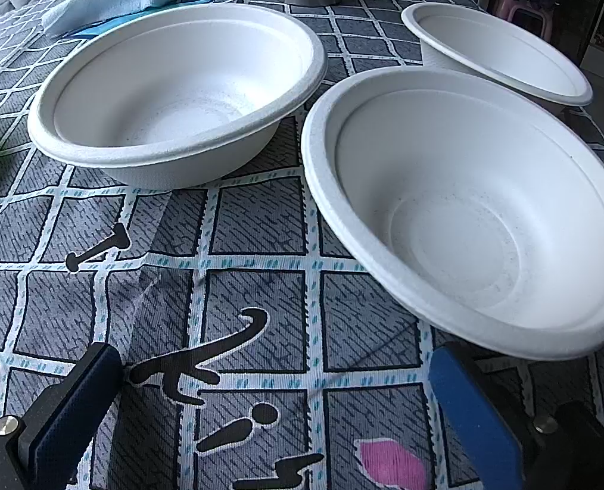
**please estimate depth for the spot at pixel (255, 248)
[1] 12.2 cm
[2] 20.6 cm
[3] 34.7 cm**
[1]

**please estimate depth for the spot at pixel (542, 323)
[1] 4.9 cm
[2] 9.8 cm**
[2]

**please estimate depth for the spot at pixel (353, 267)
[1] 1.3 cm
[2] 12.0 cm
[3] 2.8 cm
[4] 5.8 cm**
[2]

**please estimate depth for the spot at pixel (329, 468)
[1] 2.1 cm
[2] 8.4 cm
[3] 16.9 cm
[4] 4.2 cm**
[2]

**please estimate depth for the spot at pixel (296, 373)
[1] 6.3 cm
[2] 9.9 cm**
[2]

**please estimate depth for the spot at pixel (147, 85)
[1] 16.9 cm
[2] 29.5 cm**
[1]

